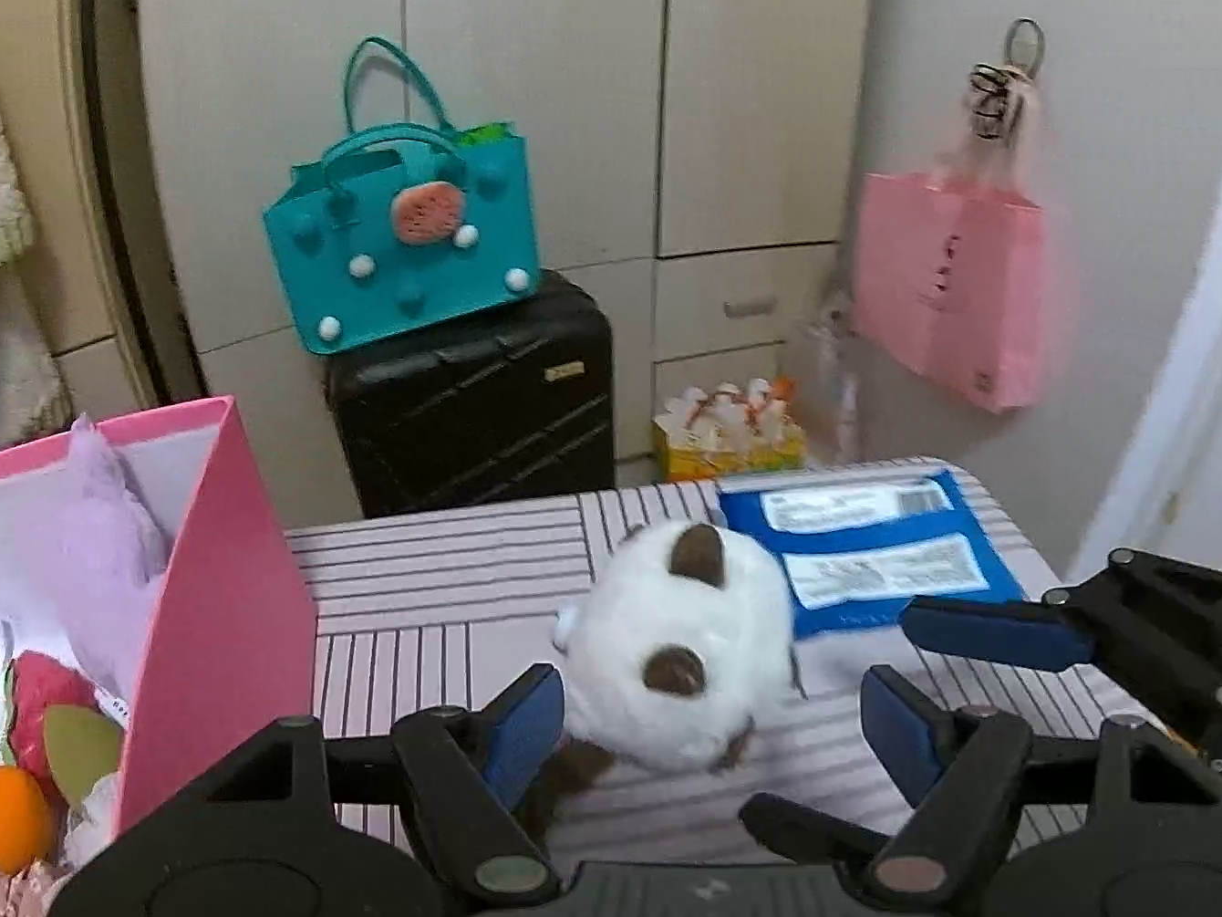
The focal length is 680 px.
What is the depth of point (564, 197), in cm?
85.4
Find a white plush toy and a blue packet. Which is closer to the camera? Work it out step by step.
White plush toy: at (683, 650), depth ≈ 18.9 cm
Blue packet: at (875, 540), depth ≈ 29.5 cm
Comparison: 18.9 < 29.5
Answer: white plush toy
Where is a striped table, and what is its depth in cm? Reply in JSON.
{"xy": [409, 613], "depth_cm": 26.5}
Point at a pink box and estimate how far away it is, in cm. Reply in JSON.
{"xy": [218, 595], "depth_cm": 15.7}
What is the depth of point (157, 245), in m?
0.754
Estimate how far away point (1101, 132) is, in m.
0.572
